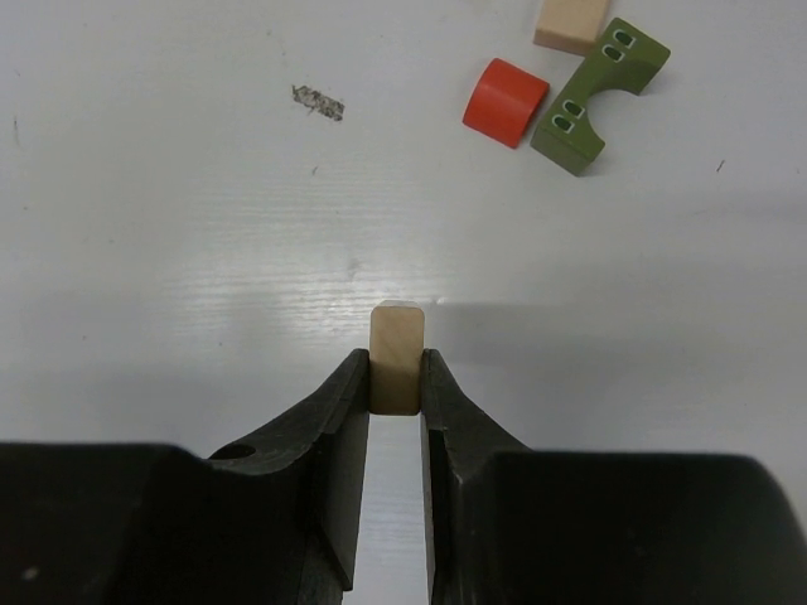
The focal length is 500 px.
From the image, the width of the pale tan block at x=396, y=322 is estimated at 0.014 m.
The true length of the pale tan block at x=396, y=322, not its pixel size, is 0.031 m.
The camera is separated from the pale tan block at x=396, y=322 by 0.135 m.
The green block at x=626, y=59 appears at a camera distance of 0.216 m.
